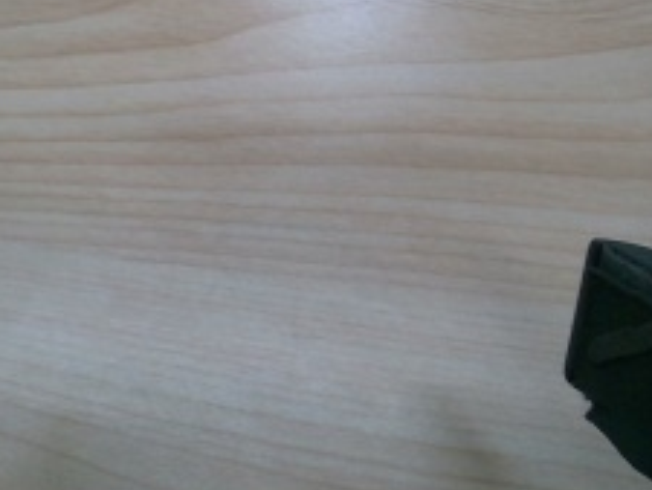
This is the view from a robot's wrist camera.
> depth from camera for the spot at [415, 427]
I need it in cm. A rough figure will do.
12 cm
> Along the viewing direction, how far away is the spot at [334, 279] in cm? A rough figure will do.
13 cm
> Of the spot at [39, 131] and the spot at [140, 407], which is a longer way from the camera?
the spot at [39, 131]
